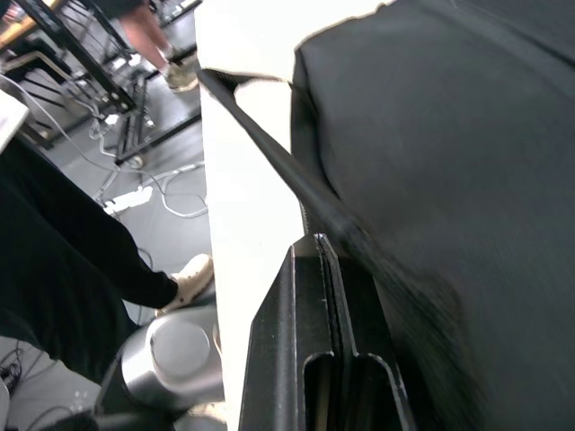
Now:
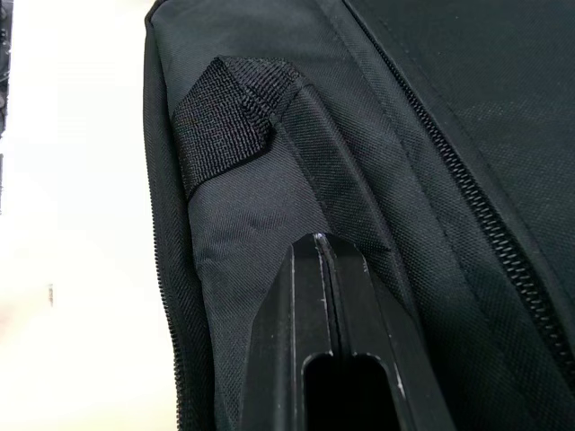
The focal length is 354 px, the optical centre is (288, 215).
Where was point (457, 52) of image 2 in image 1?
out of view
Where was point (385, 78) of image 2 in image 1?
out of view
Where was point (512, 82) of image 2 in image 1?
out of view
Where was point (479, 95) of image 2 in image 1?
out of view
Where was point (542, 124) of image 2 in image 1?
out of view
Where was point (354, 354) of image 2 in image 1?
on the gripper
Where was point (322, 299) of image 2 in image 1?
on the gripper
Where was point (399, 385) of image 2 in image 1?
on the gripper
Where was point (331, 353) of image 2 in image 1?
on the gripper
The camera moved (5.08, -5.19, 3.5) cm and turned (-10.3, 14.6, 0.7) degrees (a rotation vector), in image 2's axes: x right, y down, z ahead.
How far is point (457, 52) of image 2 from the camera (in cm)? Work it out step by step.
Same point in image 1: out of view, so can't triangulate
Depth by eye ≈ 11.5 cm
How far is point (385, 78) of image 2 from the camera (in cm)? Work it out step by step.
Same point in image 1: out of view, so can't triangulate
Depth by eye ≈ 10.9 cm
